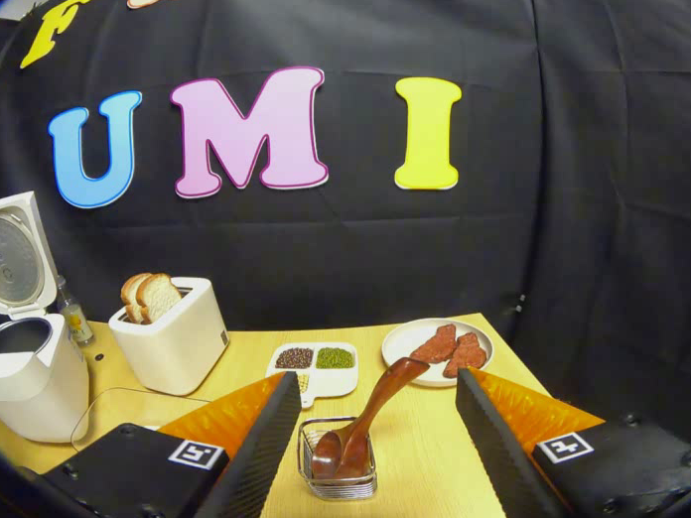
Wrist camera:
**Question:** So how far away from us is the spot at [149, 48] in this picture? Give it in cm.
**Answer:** 50.5 cm

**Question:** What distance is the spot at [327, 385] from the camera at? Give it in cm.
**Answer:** 48.0 cm

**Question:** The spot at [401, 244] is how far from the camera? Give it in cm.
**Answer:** 76.9 cm

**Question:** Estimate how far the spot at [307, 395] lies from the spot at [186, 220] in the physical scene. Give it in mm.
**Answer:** 506 mm

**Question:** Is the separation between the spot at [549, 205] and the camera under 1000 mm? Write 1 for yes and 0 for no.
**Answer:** 1

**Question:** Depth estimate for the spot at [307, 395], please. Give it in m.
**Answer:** 0.455 m

